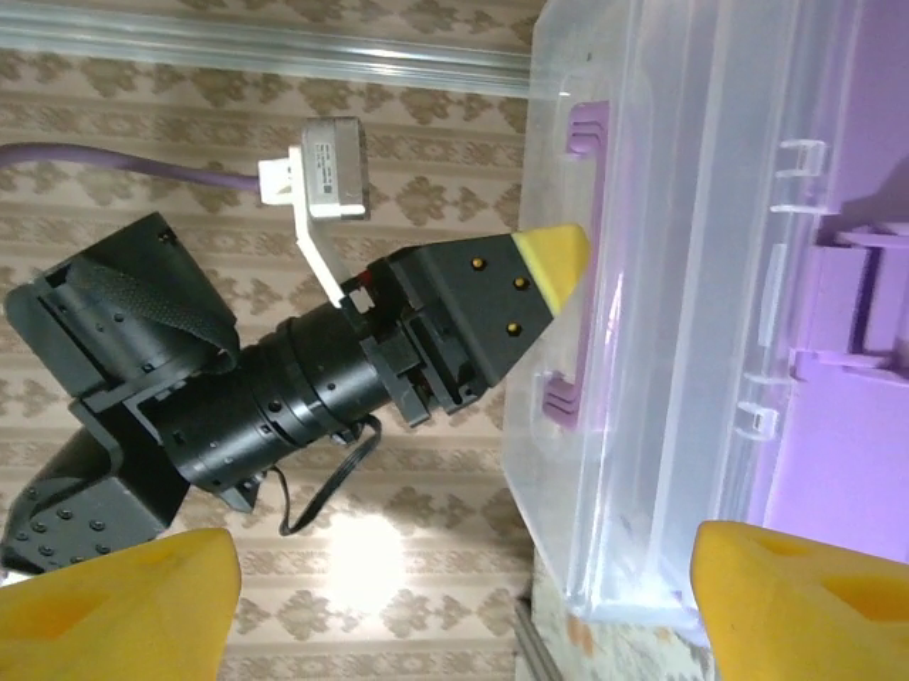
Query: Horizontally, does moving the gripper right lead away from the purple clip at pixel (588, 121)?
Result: no
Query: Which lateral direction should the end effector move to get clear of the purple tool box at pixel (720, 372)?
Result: left
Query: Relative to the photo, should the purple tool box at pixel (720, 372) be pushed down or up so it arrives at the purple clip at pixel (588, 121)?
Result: up
